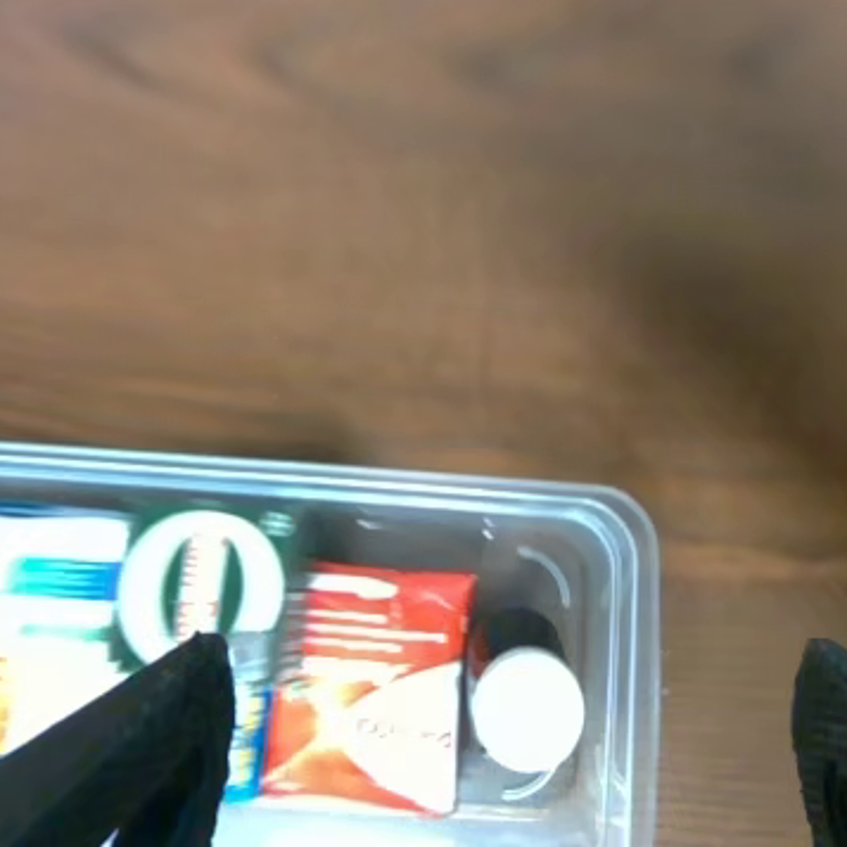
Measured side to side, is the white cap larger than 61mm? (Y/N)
N.
